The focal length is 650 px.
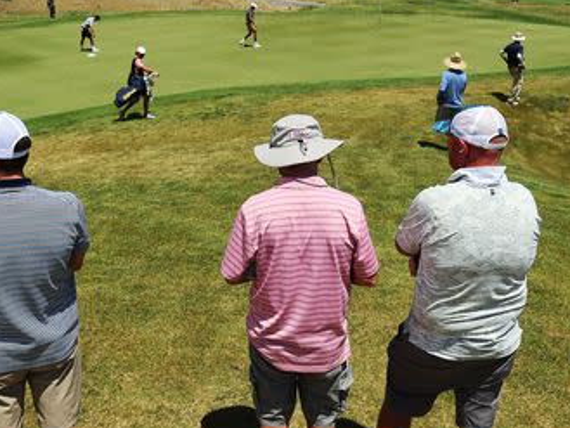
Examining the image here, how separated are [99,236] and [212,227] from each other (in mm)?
1494

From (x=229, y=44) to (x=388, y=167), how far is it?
12.4 metres

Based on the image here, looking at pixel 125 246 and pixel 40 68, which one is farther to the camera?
pixel 40 68

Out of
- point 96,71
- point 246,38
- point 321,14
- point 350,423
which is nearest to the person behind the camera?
point 350,423

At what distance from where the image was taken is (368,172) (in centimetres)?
1077

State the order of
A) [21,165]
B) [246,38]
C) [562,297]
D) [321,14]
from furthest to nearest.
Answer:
1. [321,14]
2. [246,38]
3. [562,297]
4. [21,165]

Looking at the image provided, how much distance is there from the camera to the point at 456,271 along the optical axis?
13.0 ft

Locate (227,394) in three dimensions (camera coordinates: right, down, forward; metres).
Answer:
(-0.50, 1.54, 5.80)

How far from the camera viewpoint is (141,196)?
9.89 metres

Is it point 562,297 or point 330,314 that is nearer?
point 330,314

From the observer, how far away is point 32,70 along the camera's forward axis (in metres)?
18.2

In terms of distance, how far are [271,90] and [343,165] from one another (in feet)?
18.0

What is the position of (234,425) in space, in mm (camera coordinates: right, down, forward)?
(-414, 1694, 5457)

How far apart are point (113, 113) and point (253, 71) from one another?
16.9 feet

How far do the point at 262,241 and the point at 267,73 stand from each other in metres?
14.8

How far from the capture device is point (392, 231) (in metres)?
8.89

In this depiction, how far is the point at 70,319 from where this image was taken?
3999 millimetres

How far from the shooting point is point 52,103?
15473 mm

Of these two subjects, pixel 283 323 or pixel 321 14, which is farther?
pixel 321 14

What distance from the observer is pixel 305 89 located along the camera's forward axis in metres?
16.0

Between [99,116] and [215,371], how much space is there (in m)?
9.71

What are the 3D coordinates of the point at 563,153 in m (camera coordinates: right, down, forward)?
(5.84, -1.30, 13.75)

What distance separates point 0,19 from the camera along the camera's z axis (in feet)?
117
